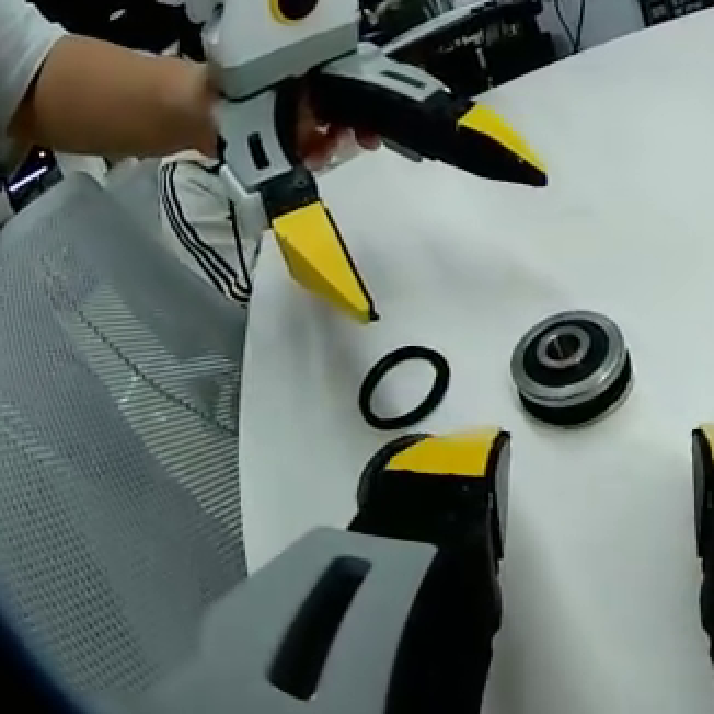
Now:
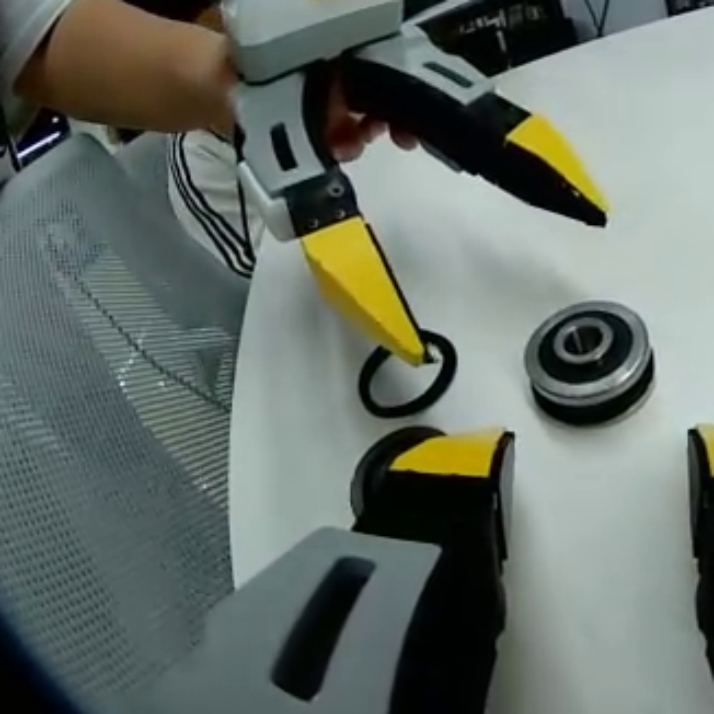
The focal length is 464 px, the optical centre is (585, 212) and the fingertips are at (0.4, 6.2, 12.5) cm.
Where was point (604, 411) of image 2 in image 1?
[586, 411]
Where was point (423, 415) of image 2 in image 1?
[420, 424]
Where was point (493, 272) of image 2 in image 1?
[464, 278]
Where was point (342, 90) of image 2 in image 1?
[310, 104]
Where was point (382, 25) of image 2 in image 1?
[342, 44]
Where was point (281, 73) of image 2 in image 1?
[257, 90]
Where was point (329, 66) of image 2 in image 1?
[298, 83]
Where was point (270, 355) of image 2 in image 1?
[270, 371]
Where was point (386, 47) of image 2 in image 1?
[347, 62]
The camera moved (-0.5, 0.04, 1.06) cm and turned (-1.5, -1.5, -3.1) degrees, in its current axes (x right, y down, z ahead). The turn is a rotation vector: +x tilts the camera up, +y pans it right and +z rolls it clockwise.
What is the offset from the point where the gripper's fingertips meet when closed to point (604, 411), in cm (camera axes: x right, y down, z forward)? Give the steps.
Same point in image 1: (586, 411)
Lens distortion: too large to triangulate
Depth ~ 13.4 cm
Right of the camera ~ 0.6 cm
Down from the camera ~ 6.1 cm
From the fingertips = (right, down, depth) - fingertips = (0.6, 6.1, 13.4) - (0.4, 6.2, 12.5) = (0.2, -0.1, 0.9) cm
Is that point where the fingertips would close? maybe
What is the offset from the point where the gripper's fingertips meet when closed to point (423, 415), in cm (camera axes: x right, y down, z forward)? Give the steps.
Same point in image 1: (420, 424)
Lens distortion: too large to triangulate
Depth ~ 15.3 cm
Right of the camera ~ -6.0 cm
Down from the camera ~ 7.5 cm
From the fingertips = (right, down, depth) - fingertips = (-6.0, 7.5, 15.3) - (0.4, 6.2, 12.5) = (-6.4, 1.3, 2.8) cm
Is that point where the fingertips would close? no
